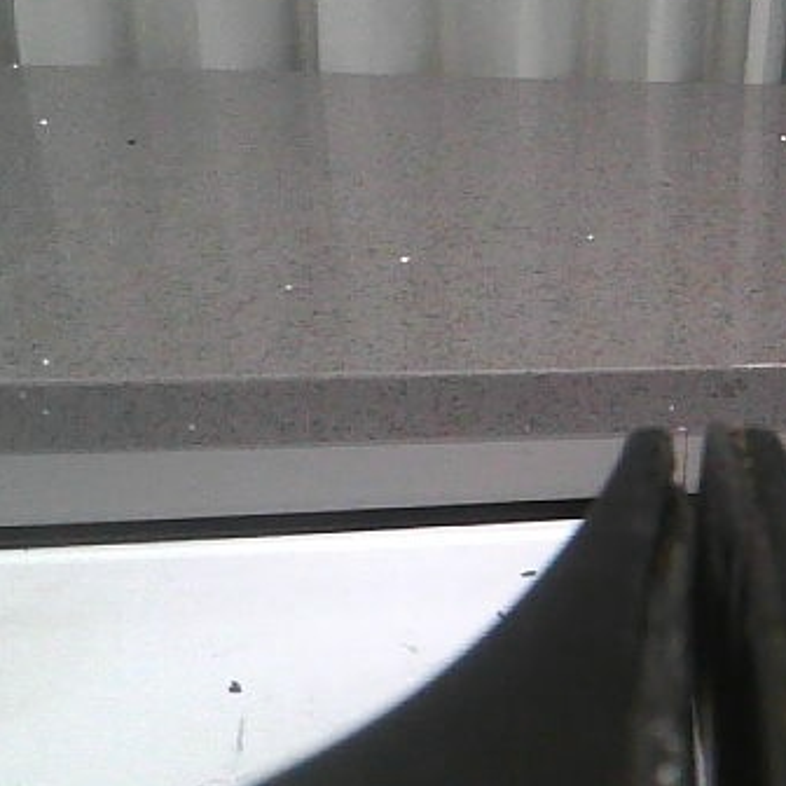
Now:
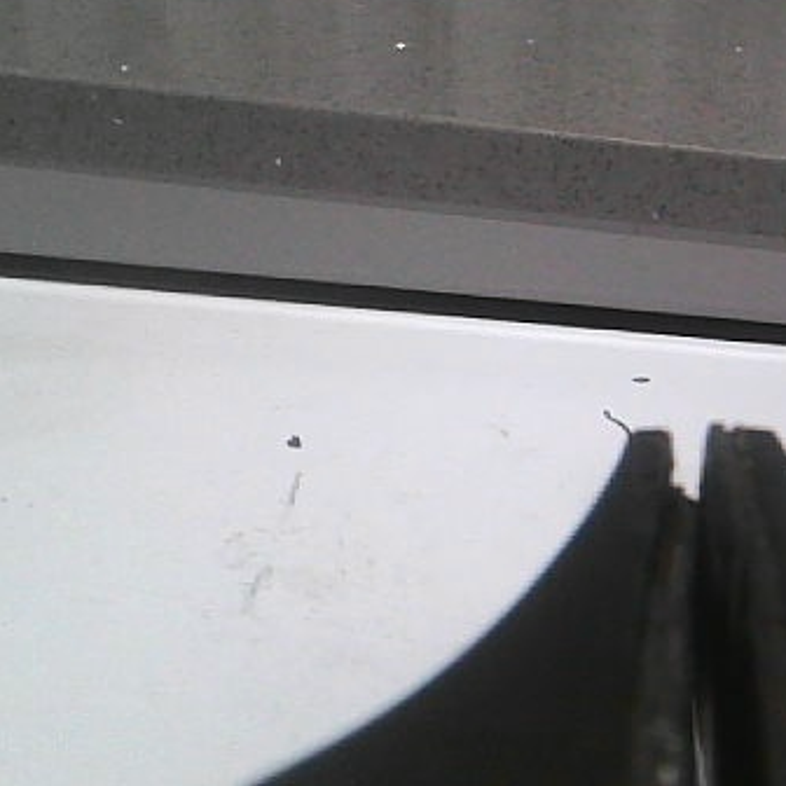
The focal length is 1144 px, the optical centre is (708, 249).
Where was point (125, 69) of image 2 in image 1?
[46, 362]
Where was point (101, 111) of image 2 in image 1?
[29, 405]
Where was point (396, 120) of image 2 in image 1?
[292, 380]
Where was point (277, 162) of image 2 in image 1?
[191, 428]
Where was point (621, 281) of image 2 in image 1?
[504, 482]
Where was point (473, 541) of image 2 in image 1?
hidden
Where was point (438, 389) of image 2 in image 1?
[353, 613]
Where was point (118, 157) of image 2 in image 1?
[47, 441]
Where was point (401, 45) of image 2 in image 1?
[289, 286]
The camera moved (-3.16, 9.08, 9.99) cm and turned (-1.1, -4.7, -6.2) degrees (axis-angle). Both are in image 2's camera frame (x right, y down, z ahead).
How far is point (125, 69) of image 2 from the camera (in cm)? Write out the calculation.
Match in image 1: (46, 362)
Lens distortion: small
Corrected for the turn = (46, 362) rotated by (1.1, 4.7, 6.2) degrees = (160, 272)
Parallax in y = 272 − 69 = 203 px
Pixels from centre = 272 − 249 = 23 px
Depth = (focal length × move down − pixels from centre × move ahead) / parallax = (1144 × 9.08 − 23 × 9.99) / 203 = (10387.52 − 229.77) / 203 = 10157.75 / 203 = 50.0 cm
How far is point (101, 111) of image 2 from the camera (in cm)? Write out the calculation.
Match in image 1: (29, 405)
Lens distortion: too large to triangulate
Estimated depth ≈ 49.6 cm
